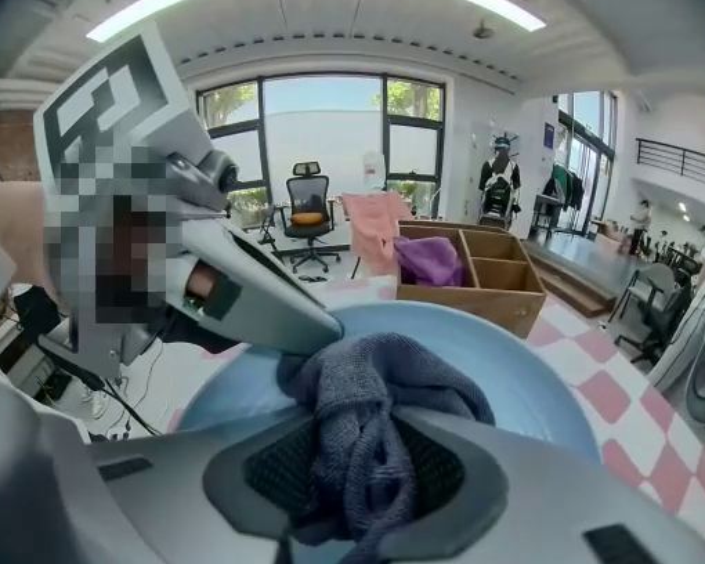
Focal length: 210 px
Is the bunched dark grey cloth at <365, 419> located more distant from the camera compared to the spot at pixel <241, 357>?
Nope.

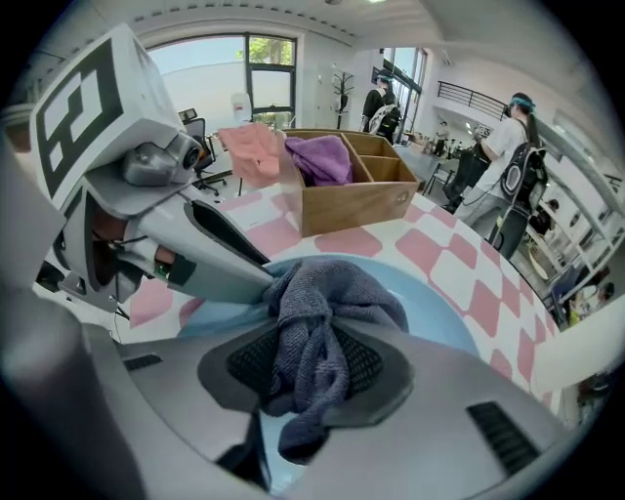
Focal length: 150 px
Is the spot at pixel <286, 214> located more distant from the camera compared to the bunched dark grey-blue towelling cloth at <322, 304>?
Yep.

